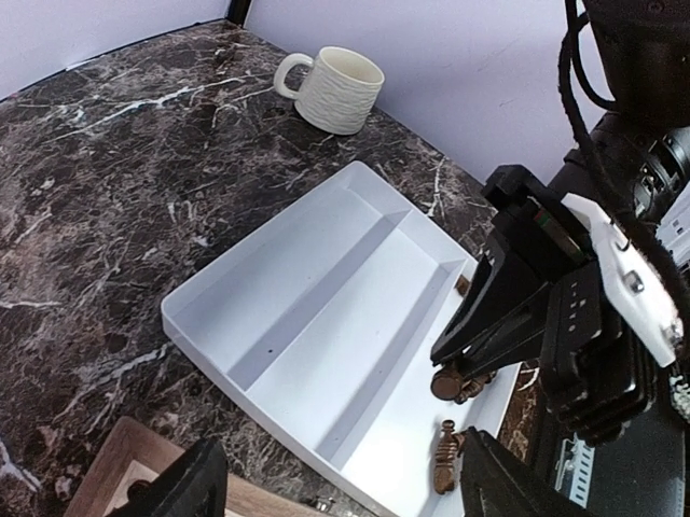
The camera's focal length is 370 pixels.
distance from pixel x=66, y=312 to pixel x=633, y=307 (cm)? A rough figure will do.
~31 centimetres.

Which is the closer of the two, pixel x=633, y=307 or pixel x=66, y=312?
Pixel x=633, y=307.

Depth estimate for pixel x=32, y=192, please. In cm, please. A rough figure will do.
~25 centimetres.

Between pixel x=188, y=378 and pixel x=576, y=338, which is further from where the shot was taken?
Pixel x=188, y=378.

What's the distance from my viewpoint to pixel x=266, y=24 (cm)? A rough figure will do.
~62 centimetres.

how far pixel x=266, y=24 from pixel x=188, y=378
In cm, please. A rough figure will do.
~67 centimetres.

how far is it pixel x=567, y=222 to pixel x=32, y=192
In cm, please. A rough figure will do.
~39 centimetres.

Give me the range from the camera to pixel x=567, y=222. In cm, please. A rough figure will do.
~13 centimetres.

